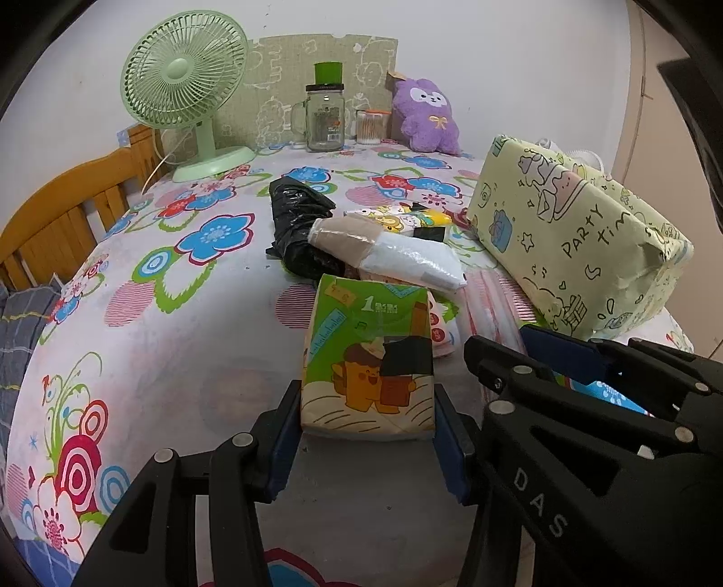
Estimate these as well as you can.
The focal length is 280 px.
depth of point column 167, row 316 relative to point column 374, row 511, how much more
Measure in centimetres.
6.7 cm, approximately.

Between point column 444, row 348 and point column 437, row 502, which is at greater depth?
Point column 444, row 348 is farther.

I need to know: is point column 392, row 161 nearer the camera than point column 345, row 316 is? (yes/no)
No.

